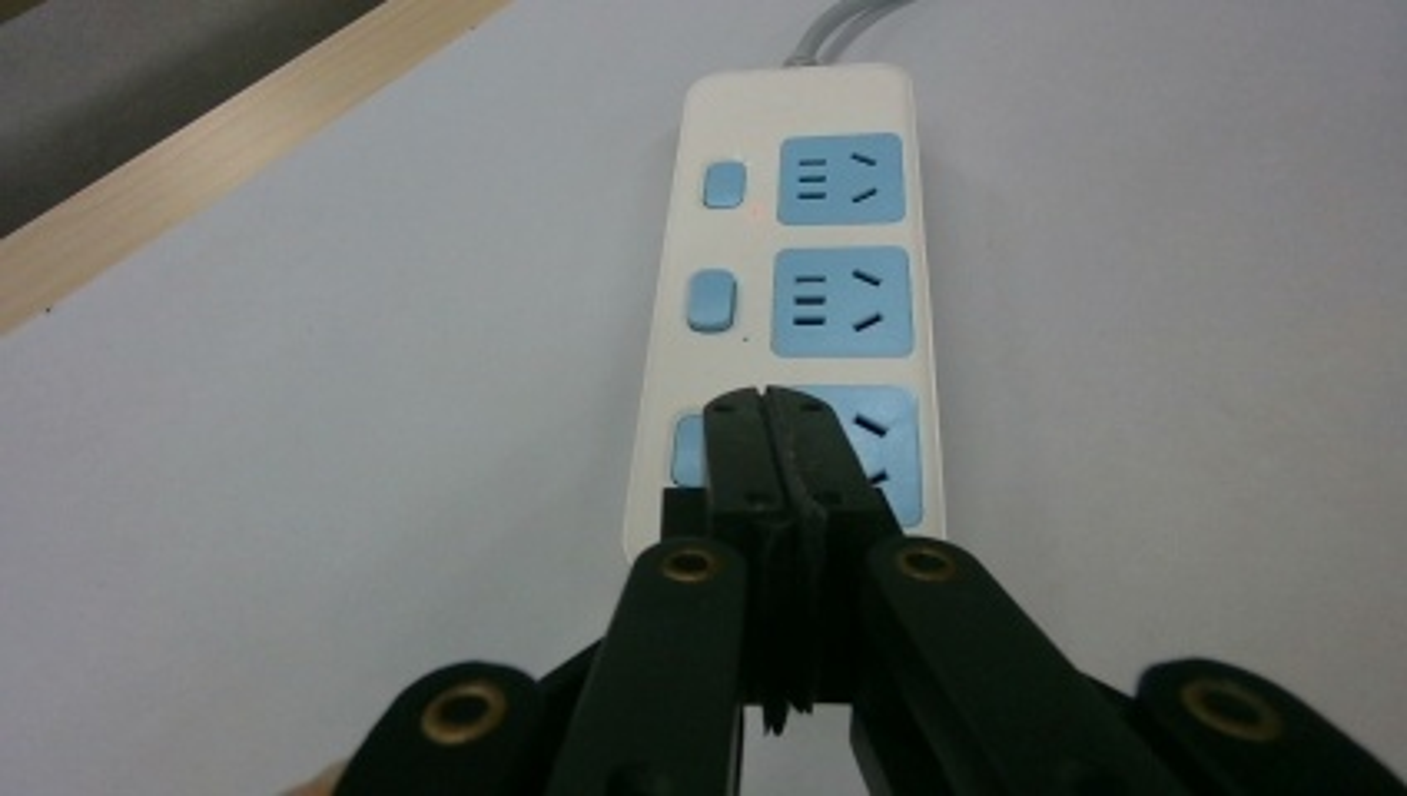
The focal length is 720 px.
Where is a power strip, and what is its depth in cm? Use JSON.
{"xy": [794, 266], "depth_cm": 19.0}
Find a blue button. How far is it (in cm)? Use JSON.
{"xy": [711, 283], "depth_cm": 19.1}
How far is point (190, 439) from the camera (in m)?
0.23
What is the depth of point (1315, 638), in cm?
15.7
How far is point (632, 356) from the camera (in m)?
0.22
